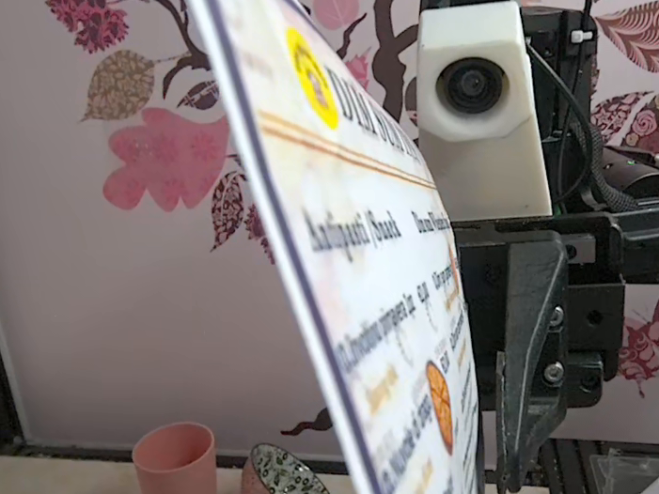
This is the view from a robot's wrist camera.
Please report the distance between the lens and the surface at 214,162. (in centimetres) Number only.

77.7

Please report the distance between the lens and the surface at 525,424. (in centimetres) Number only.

17.4

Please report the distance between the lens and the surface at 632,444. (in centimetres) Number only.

79.9

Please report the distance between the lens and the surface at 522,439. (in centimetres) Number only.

17.4

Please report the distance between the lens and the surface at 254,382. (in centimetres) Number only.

86.5

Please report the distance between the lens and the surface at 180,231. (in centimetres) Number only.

81.2

